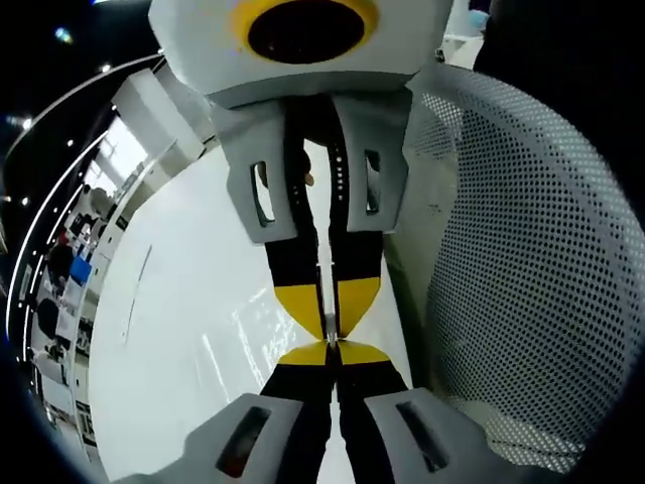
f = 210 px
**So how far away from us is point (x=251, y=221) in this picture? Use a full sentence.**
The estimated depth of point (x=251, y=221) from the camera is 0.091 m.

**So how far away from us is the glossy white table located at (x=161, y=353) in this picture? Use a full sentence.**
The estimated depth of the glossy white table located at (x=161, y=353) from the camera is 0.242 m.

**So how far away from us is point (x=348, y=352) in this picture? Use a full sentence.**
The estimated depth of point (x=348, y=352) from the camera is 0.092 m.

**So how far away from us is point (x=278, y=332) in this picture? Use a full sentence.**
The estimated depth of point (x=278, y=332) from the camera is 0.208 m.

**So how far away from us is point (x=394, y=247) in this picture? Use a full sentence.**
The estimated depth of point (x=394, y=247) from the camera is 0.221 m.

